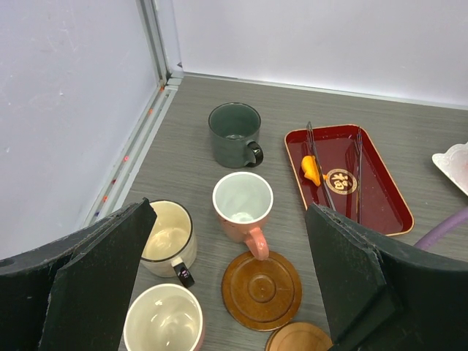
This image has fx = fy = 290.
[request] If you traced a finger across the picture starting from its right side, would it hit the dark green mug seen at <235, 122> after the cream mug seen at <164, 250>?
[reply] No
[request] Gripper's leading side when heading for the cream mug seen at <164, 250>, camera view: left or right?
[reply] Left
